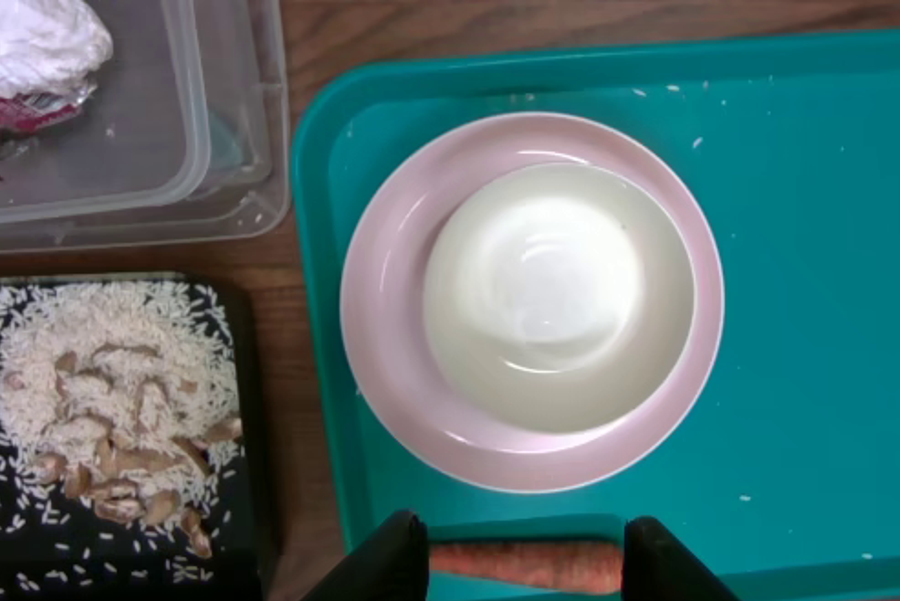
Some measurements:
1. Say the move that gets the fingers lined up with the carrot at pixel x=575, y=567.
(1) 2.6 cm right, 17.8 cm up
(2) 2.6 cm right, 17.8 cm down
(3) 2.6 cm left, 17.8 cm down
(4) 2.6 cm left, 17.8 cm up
(2)
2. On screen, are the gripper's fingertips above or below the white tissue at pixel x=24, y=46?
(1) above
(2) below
(2)
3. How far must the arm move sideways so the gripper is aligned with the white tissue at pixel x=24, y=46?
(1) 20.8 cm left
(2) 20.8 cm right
(1)
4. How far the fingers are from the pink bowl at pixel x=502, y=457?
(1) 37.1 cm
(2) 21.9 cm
(2)
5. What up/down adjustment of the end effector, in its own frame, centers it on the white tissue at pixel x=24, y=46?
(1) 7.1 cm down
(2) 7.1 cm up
(2)
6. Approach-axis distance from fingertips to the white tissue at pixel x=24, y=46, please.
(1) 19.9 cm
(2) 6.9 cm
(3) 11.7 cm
(1)
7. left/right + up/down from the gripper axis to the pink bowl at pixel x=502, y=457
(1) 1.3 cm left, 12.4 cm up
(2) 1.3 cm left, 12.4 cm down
(2)
